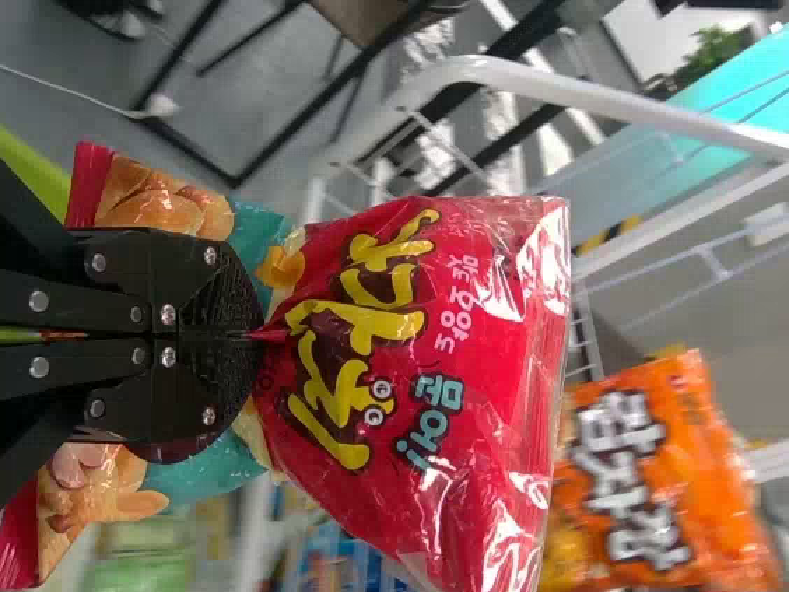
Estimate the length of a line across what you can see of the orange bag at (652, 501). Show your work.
Actual span ≈ 14.8 cm
Endpoints: (643, 366), (658, 585)
Span in pixels = √((658 − 643)² + (585 − 366)²) = 220 px
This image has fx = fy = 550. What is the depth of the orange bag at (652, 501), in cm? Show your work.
Depth = focal length × actual span / span in pixels = 550 × 14.8 / 220 = 37.0 cm
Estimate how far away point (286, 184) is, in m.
1.844
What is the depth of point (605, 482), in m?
0.363
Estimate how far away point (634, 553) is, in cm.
34.9
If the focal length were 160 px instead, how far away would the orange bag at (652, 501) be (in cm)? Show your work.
Depth = focal length × actual span / span in pixels = 160 × 14.8 / 220 = 10.8 cm
